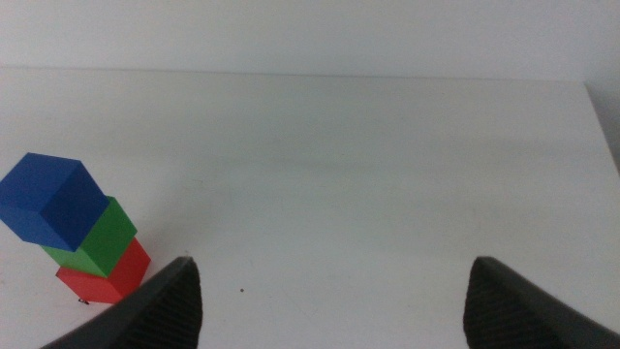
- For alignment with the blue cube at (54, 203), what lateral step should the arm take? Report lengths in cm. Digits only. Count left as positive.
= +18.7
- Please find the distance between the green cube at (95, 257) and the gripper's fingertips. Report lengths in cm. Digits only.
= 29.1
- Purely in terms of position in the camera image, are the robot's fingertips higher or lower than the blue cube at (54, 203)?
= lower
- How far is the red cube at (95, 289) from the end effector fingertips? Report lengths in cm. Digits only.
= 33.6
